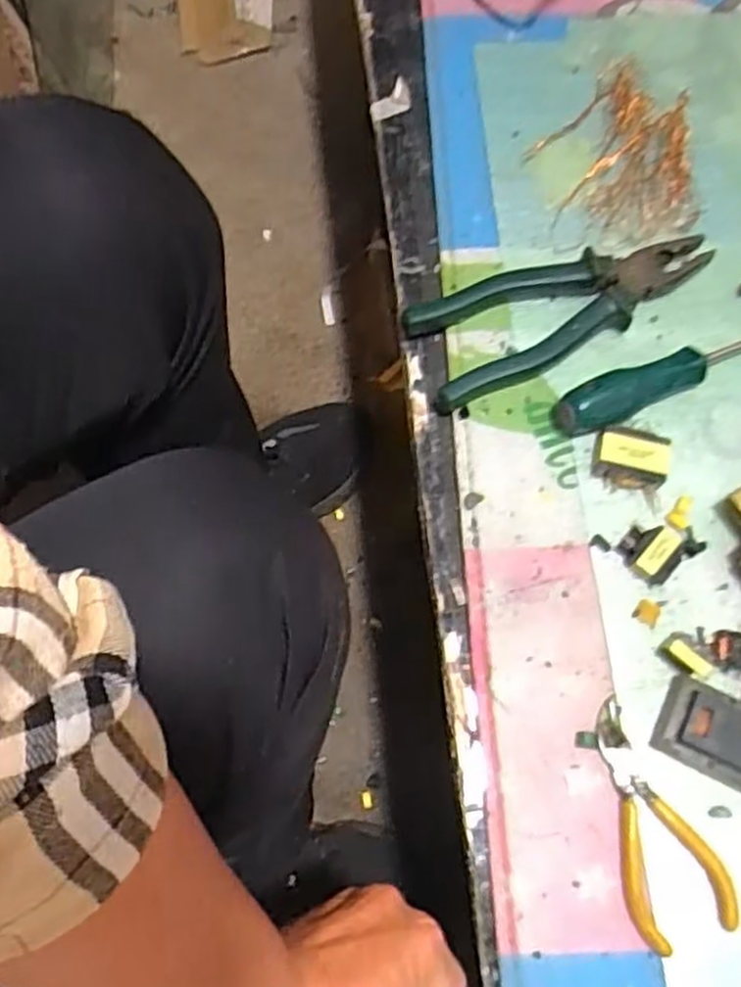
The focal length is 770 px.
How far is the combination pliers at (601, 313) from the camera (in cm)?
48.6
